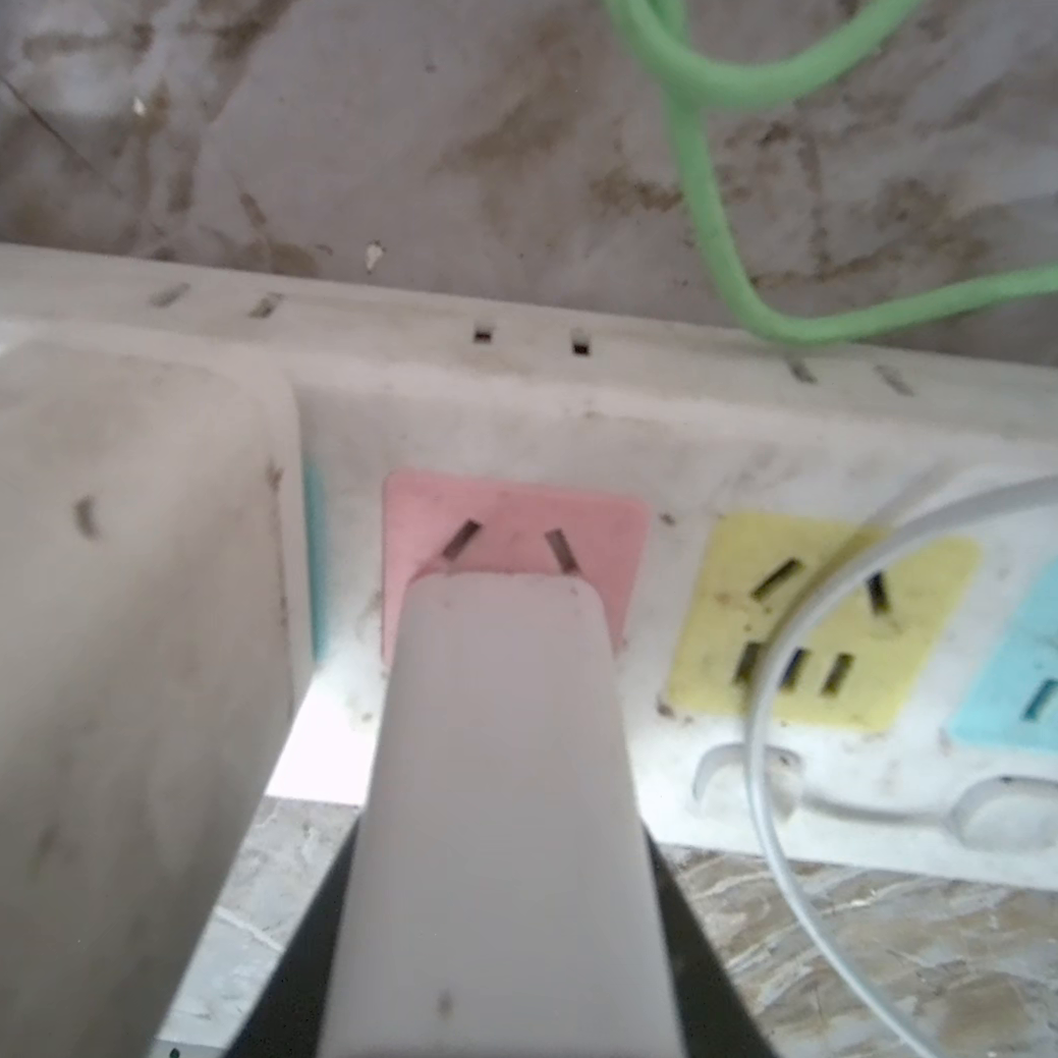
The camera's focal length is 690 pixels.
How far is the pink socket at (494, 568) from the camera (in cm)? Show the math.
Real span ≈ 3.4 cm
Edge pixels: (383, 568), (638, 569)
Apparent span = √((638 - 383)² + (569 - 568)²) = 255 px
Distance from the camera = focal length · real span / apparent span = 690 · 3.4 / 255 = 9.2 cm
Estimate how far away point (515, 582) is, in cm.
9.0
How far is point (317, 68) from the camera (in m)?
0.09
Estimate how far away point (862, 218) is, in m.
0.10
